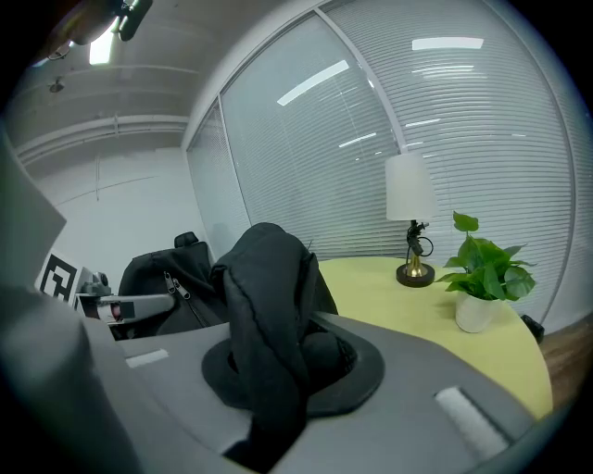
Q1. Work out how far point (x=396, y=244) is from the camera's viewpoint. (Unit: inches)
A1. Roughly 23 in.

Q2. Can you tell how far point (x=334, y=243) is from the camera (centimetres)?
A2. Roughly 77 cm.

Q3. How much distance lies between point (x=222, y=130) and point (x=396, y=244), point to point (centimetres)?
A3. Roughly 161 cm.

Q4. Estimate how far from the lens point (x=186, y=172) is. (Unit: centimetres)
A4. Roughly 166 cm.

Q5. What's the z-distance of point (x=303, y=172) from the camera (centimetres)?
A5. Roughly 74 cm.

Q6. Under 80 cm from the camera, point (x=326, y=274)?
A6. Yes.

